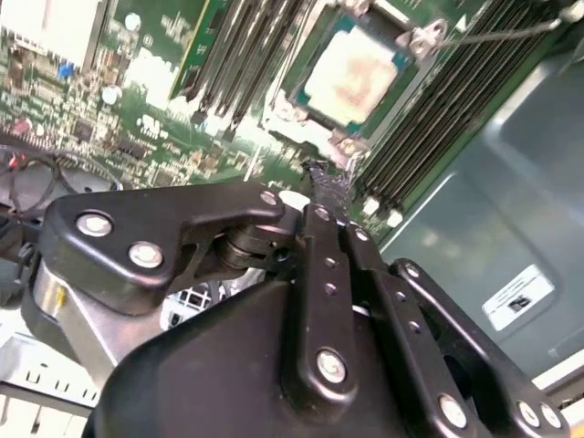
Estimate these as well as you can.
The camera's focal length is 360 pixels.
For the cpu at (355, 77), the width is 4.3 cm.
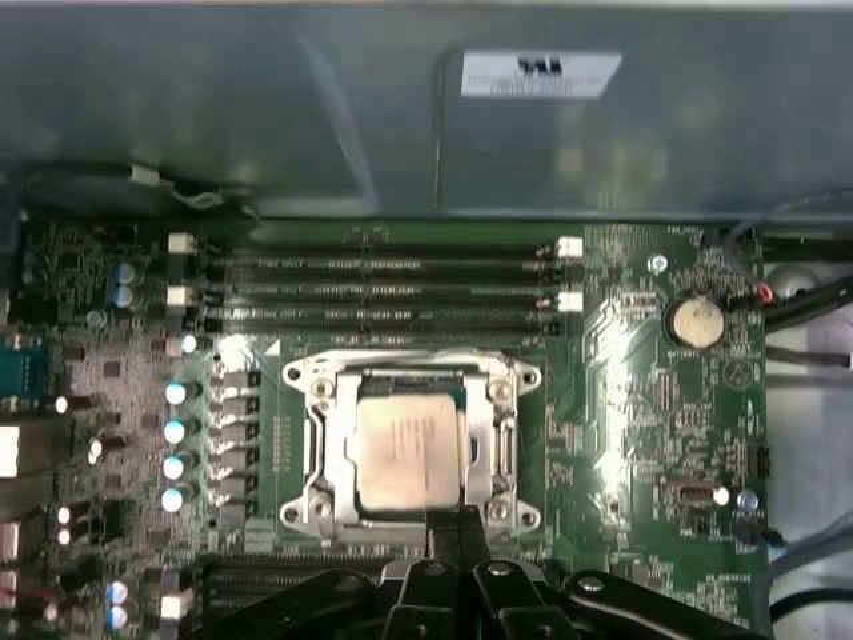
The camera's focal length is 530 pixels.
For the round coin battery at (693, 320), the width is 2.3 cm.
